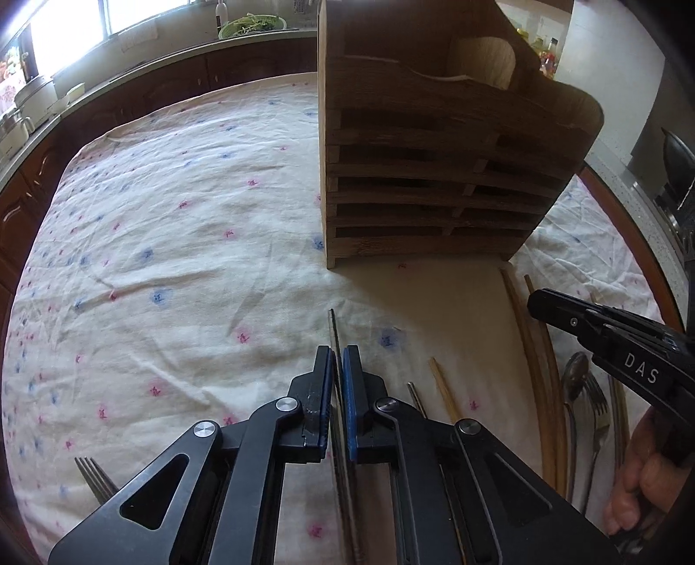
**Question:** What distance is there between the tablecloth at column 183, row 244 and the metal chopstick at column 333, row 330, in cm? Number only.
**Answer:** 11.9

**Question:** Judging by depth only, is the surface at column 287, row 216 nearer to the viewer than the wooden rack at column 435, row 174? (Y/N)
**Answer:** N

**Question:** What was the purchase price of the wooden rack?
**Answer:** The photo cannot show its price.

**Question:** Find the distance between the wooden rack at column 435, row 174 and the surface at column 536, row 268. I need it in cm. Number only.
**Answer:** 13.7

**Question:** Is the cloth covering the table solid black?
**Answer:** No, it is white with small colored spots.

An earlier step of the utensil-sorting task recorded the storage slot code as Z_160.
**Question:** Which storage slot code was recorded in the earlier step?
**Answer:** Z_160

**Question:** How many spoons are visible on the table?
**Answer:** There is one spoon visible on the table.

